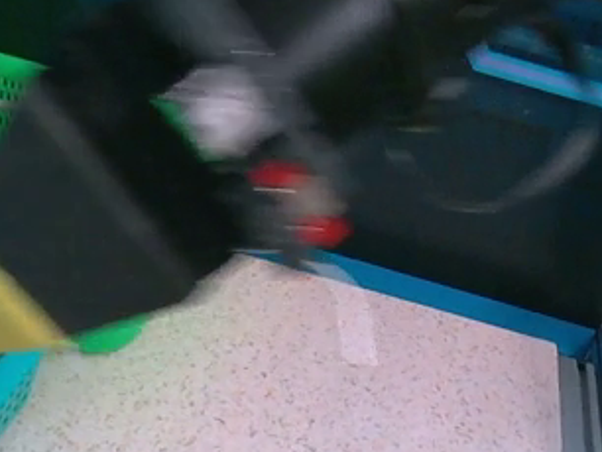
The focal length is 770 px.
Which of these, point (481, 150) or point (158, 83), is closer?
point (158, 83)

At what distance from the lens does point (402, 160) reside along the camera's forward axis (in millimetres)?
685

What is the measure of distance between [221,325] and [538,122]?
1.013ft

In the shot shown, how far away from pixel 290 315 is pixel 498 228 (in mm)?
210

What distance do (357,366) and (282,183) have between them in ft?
1.491

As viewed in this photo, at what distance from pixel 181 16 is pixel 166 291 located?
5.9 cm

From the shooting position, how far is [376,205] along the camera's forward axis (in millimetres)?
714

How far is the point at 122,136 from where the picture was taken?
0.172 metres

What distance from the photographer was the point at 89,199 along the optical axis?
6.64 inches

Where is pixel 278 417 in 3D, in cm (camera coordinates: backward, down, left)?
(-53.7, 13.7, 1.6)

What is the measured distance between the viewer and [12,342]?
179mm

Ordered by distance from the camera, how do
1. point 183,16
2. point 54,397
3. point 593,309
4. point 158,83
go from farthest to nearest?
point 593,309 > point 54,397 > point 158,83 > point 183,16

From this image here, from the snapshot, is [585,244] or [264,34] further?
[585,244]

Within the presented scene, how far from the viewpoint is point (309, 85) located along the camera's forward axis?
0.567 ft

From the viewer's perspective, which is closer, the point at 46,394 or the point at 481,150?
the point at 46,394

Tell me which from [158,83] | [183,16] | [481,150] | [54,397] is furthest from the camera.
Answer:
[481,150]

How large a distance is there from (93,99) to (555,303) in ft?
2.048

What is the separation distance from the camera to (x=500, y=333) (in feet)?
2.192

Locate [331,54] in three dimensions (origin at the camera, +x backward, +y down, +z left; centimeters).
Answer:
(-17.3, -3.7, -0.7)

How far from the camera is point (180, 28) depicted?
154 millimetres

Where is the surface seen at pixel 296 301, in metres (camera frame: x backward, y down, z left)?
(-0.655, 0.065, 0.004)

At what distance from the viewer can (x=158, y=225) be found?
6.78 inches

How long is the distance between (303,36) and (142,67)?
0.036 meters
